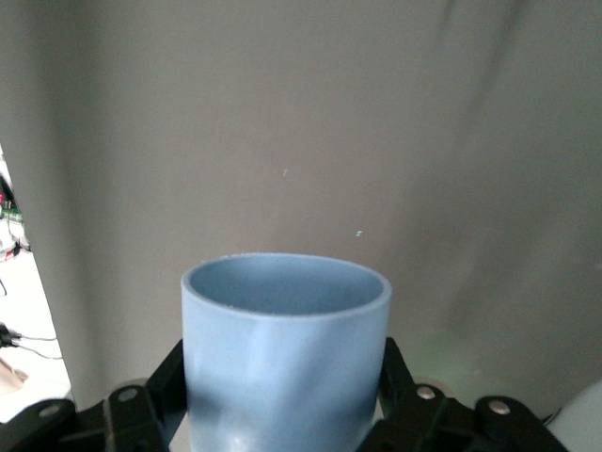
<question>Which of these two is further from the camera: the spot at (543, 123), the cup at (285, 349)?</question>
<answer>The spot at (543, 123).</answer>
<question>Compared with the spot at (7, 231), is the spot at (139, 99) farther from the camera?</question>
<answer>No.</answer>
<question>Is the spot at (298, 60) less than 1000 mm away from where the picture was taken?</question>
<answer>Yes.</answer>
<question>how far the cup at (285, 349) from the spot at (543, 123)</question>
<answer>518 mm.</answer>
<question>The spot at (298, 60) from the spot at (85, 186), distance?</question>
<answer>452 mm.</answer>
